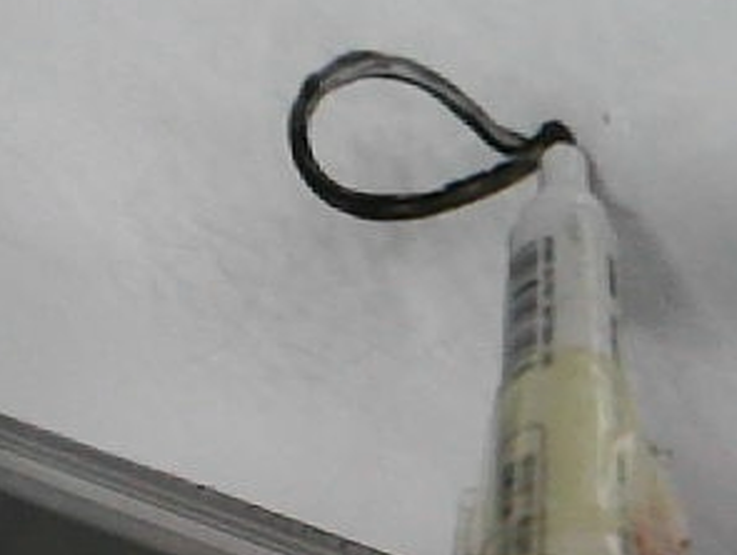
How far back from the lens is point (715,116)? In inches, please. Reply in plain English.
Looking through the camera, point (715,116) is about 6.5 in away.

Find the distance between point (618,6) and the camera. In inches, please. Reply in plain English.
The range from the camera to point (618,6) is 6.5 in.

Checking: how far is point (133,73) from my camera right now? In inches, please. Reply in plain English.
Measured from the camera, point (133,73) is 8.4 in away.

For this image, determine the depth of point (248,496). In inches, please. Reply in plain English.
The z-distance from the camera to point (248,496) is 10.0 in.

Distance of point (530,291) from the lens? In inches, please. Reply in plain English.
The camera depth at point (530,291) is 5.6 in.

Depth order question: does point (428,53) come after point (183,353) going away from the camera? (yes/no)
No

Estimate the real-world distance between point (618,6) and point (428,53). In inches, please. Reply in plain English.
As the crow flies, point (618,6) to point (428,53) is 1.2 in.

